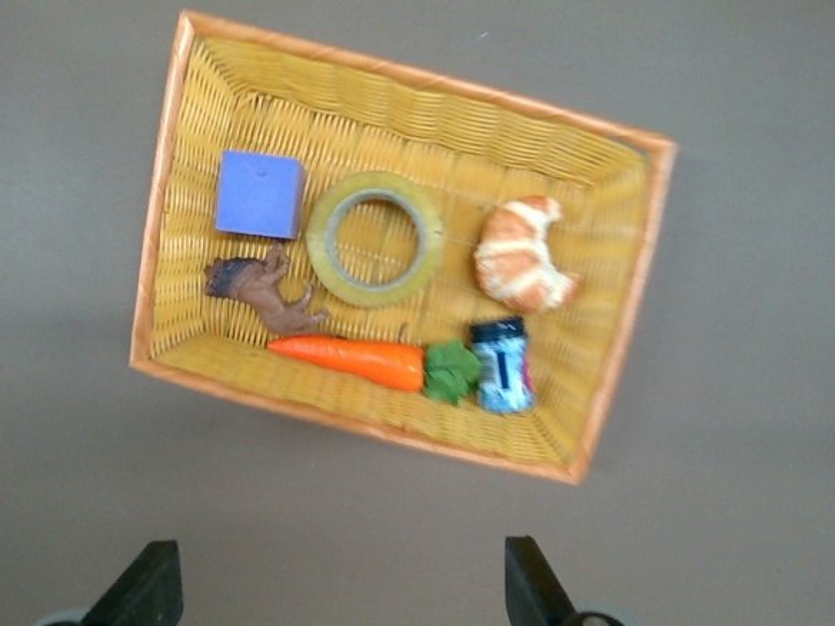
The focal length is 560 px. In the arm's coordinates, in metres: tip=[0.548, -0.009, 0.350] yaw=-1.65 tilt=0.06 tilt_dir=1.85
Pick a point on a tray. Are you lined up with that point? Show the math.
Tray: pixel (421, 75)
Where the gripper would land: (384, 363)
Offset right in the image ≈ 0.031 m
Offset up in the image ≈ 0.226 m
Image right, in the arm's axes = (cos(yaw), sin(yaw)) = (cos(-1.65), sin(-1.65)) = (-0.079, -0.997)
Image up, in the arm's axes = (-sin(yaw), cos(yaw)) = (0.997, -0.079)
Move = offset right × image right + offset up × image up = 0.031 × (-0.079, -0.997) + 0.226 × (0.997, -0.079) = (0.223, -0.049) m
New position = tip + move = (0.548, -0.009) + (0.223, -0.049) = (0.771, -0.058) m
Length of the move = √(0.223² + (-0.049)²) = 0.228 m
Lined up (within 0.02 m)? 0.228 ≥ 0.02, so no
